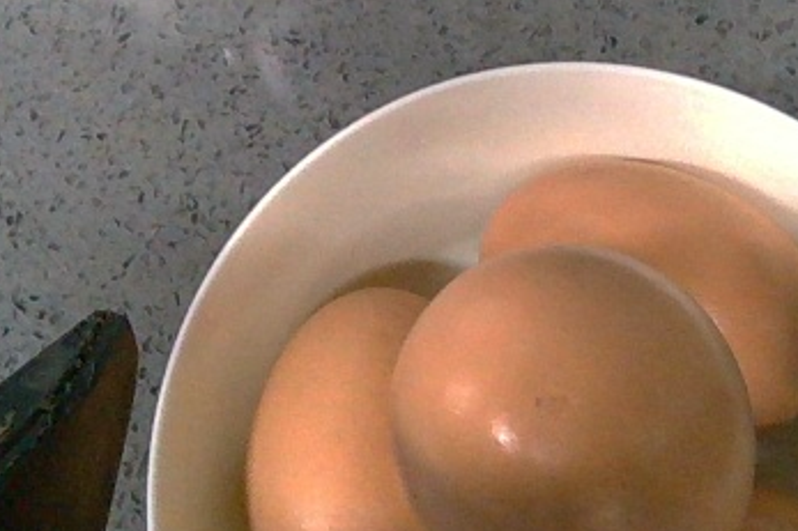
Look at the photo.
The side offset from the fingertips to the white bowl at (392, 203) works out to 0.011 m to the left.
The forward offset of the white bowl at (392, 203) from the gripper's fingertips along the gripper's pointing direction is 0.052 m.
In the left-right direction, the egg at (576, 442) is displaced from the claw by 0.008 m to the right.
